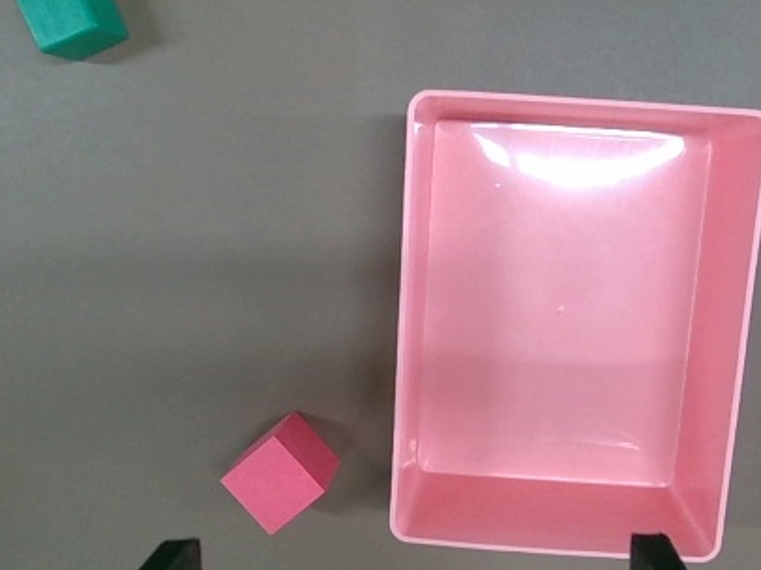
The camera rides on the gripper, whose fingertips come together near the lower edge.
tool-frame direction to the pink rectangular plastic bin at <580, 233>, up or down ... up
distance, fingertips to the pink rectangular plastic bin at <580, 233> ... 17 inches
